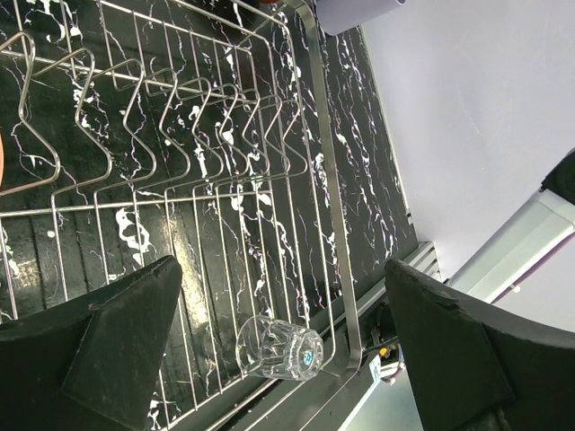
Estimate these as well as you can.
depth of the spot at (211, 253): 370 mm
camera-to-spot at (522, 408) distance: 66 mm
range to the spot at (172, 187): 344 mm
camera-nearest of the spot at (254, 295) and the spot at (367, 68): The spot at (254, 295)
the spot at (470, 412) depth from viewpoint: 82 mm
